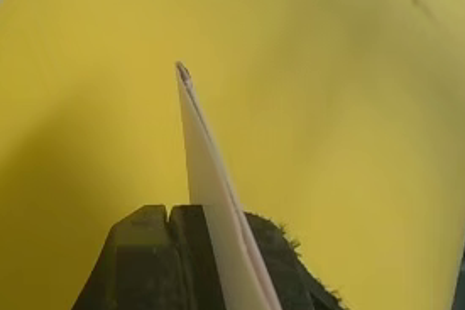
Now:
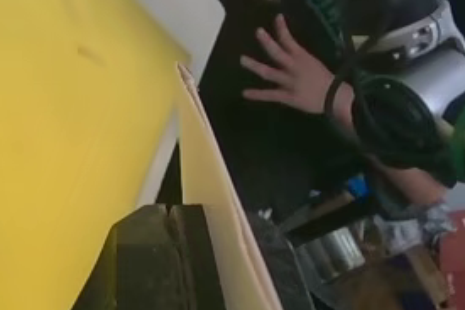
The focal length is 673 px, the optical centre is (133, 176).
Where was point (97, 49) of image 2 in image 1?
[427, 1]
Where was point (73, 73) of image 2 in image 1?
[409, 23]
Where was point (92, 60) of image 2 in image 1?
[423, 11]
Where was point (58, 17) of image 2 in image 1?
out of view
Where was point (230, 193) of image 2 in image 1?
on the gripper
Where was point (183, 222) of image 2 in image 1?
on the gripper
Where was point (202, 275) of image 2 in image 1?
on the gripper
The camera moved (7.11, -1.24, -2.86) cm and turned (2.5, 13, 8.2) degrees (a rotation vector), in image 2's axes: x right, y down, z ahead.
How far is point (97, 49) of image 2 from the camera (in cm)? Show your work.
Match in image 1: (427, 1)
Lens distortion: small
Corrected for the turn = (427, 1) rotated by (-2.5, -13, -8.2) degrees = (234, 15)
Shift in x = 234 - 97 = 137 px
Pixels from centre = 234 - 133 = 101 px
Depth = (focal length * move right - pixels from centre * move ahead) / shift = (673 * 7.11 - 101 * (-2.86)) / 137 = (4785.03 - (-288.86)) / 137 = 5073.89 / 137 = 37.0 cm
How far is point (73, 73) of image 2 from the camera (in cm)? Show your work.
Match in image 1: (409, 23)
Lens distortion: small
Corrected for the turn = (409, 23) rotated by (-2.5, -13, -8.2) degrees = (222, 37)
Shift in x = 222 - 73 = 149 px
Pixels from centre = 222 - 133 = 89 px
Depth = (focal length * move right - pixels from centre * move ahead) / shift = (673 * 7.11 - 89 * (-2.86)) / 149 = (4785.03 - (-254.54)) / 149 = 5039.57 / 149 = 33.8 cm
